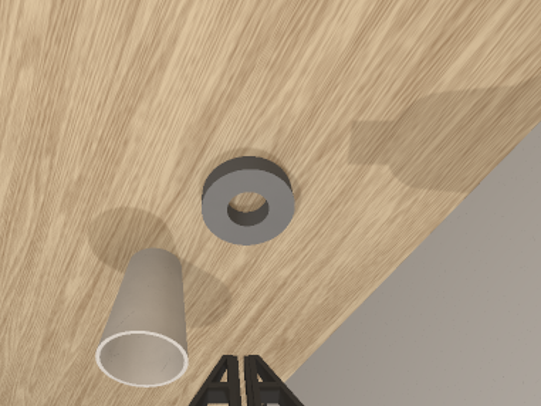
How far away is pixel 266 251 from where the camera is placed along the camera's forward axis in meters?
0.410

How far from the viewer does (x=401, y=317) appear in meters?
0.933

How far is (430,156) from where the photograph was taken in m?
0.372

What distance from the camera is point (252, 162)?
0.347 metres

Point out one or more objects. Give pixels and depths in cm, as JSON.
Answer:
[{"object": "cup", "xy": [146, 313], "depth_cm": 32.5}]

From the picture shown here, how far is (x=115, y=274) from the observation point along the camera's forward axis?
0.409 metres

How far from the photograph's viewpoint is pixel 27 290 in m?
0.410

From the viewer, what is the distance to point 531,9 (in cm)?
31.8

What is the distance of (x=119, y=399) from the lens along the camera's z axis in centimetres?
52.2
